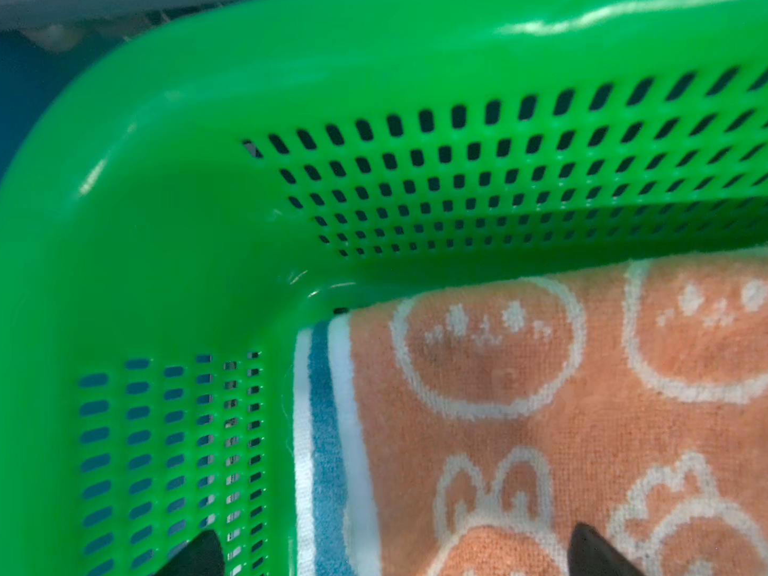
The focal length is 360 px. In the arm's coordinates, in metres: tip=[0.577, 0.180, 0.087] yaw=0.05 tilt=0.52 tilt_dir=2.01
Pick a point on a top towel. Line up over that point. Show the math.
Top towel: pixel (607, 428)
Where the gripper would land: (409, 477)
Gap right in the image: about 0.066 m
Gap up in the image: about 0.018 m
Image right, in the arm's axes = (cos(yaw), sin(yaw)) = (cos(0.05), sin(0.05)) = (0.999, 0.050)
Image up, in the arm's axes = (-sin(yaw), cos(yaw)) = (-0.050, 0.999)
Move = gap right * image right + gap up * image up = 0.066 * (0.999, 0.050) + 0.018 * (-0.050, 0.999) = (0.065, 0.021) m
Goal = tip + move = (0.577, 0.180) + (0.065, 0.021) = (0.642, 0.201) m
Length of the move = sqrt(0.065^2 + 0.021^2) = 0.068 m
Lined up before moving (within 0.02 m)? 0.068 >= 0.02, so no
